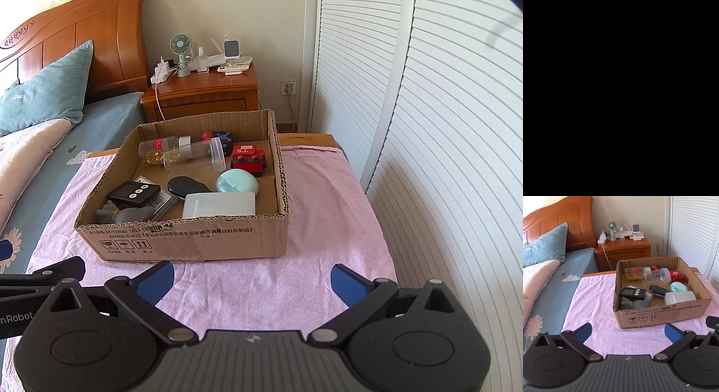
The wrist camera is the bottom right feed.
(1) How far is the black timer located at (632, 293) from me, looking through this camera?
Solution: around 30.8 centimeters
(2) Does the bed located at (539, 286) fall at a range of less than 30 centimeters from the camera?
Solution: no
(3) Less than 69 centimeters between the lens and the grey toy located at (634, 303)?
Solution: yes
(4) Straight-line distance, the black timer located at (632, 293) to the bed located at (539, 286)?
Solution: around 62.5 centimeters
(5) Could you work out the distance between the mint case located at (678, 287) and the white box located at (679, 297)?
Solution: around 6.3 centimeters
